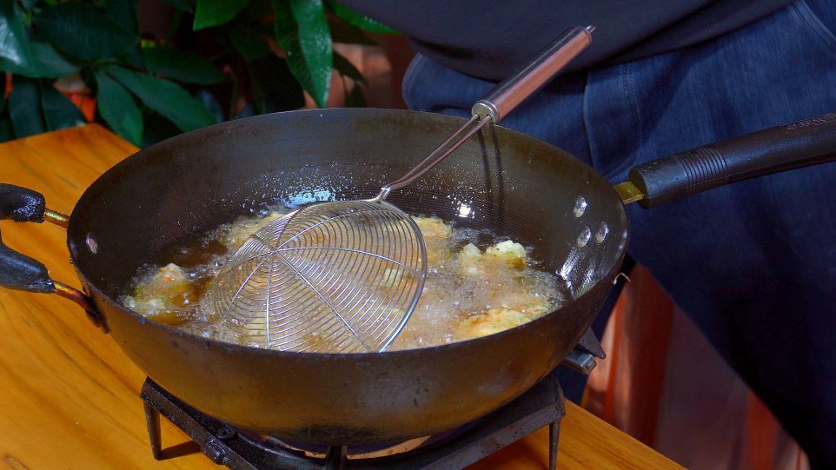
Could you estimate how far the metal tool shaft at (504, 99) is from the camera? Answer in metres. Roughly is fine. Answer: 0.78 m
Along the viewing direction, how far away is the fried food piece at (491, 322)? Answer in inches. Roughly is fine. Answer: 29 in
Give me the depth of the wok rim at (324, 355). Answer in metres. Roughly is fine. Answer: 0.60 m
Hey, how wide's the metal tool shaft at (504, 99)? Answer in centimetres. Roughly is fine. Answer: 2 cm
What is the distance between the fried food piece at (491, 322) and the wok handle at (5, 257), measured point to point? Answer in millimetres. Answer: 275 mm
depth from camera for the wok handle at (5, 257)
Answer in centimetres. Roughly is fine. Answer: 66 cm
